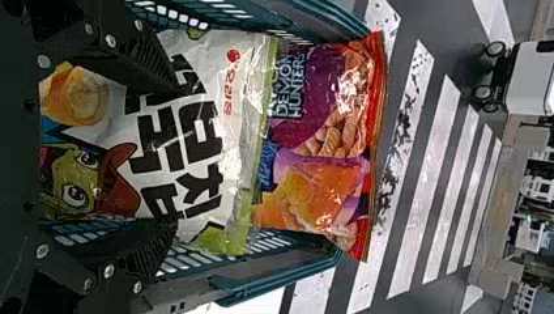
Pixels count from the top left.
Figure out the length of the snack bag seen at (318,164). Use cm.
14.2 cm
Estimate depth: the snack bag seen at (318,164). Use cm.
21.2 cm
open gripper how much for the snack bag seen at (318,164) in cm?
8.2 cm
